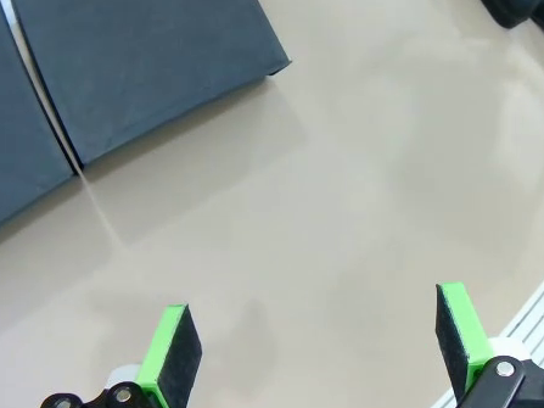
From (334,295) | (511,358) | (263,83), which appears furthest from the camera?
(263,83)

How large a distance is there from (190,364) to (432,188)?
0.417 m

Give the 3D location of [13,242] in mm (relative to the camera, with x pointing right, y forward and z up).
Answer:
(-242, 366, -39)

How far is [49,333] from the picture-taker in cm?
35.6

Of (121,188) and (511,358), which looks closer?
(511,358)

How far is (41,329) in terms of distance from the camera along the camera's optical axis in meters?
0.355

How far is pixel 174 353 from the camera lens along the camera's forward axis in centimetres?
11.8

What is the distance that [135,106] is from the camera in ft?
1.166

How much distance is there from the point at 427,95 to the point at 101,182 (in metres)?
0.391

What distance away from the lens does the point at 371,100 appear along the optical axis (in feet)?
1.617

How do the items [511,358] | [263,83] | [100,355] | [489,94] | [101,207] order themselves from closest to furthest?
[511,358] < [100,355] < [101,207] < [263,83] < [489,94]

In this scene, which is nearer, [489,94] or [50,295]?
[50,295]

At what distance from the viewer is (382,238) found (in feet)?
1.490

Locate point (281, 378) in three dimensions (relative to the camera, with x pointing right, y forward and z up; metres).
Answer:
(0.007, 0.396, -0.164)

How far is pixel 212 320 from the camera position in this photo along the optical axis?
395 mm

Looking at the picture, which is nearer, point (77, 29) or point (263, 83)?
point (77, 29)

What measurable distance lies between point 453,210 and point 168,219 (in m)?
0.316

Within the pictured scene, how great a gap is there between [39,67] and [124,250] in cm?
17.9

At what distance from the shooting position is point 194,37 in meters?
0.375

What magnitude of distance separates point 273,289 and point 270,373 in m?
0.080

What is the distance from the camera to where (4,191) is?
314mm

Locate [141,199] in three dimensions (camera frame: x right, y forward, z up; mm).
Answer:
(-123, 405, 4)

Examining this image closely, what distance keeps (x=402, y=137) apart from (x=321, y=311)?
21.9cm
